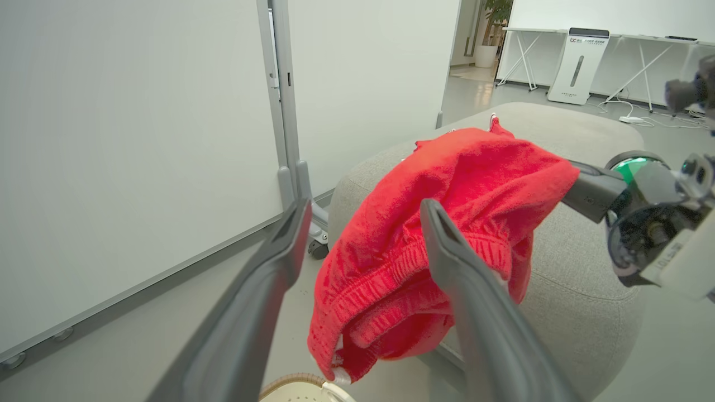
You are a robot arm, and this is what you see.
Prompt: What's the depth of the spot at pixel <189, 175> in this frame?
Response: 627 mm

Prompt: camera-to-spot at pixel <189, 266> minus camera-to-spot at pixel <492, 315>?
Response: 707 mm

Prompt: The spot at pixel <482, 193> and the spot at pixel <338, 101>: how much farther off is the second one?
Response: 737 mm

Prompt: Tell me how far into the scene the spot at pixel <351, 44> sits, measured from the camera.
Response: 844 mm

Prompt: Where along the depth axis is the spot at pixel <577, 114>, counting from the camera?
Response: 973 mm

